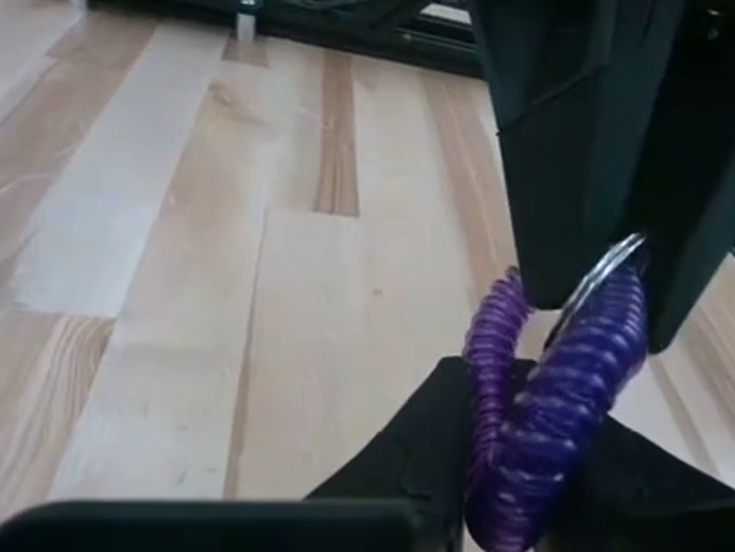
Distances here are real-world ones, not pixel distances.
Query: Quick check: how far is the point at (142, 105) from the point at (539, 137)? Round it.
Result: 11 inches
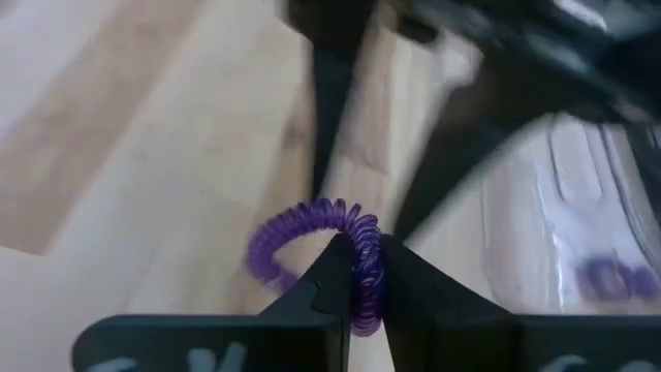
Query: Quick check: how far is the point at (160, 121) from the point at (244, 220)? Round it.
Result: 3 inches
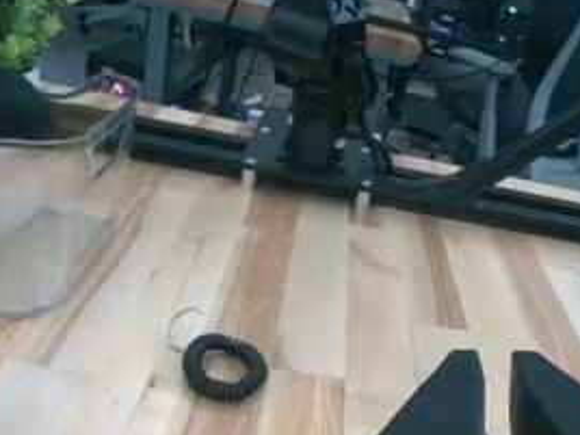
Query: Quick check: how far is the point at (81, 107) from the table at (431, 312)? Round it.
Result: 10 inches
